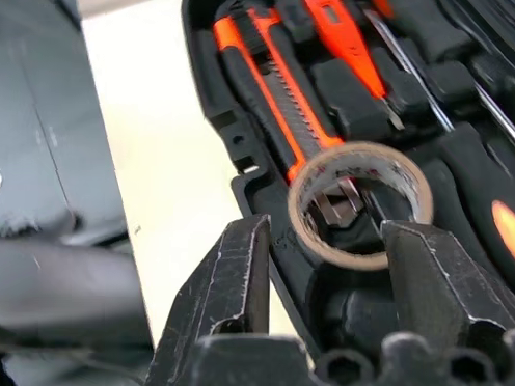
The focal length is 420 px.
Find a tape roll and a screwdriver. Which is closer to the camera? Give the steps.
Tape roll: pixel (358, 160), depth ≈ 15.8 cm
Screwdriver: pixel (337, 30), depth ≈ 20.9 cm
Depths: 15.8 < 20.9
Closer to the camera: tape roll
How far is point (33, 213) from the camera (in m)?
1.170
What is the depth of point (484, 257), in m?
0.148
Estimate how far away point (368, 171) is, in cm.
16.5
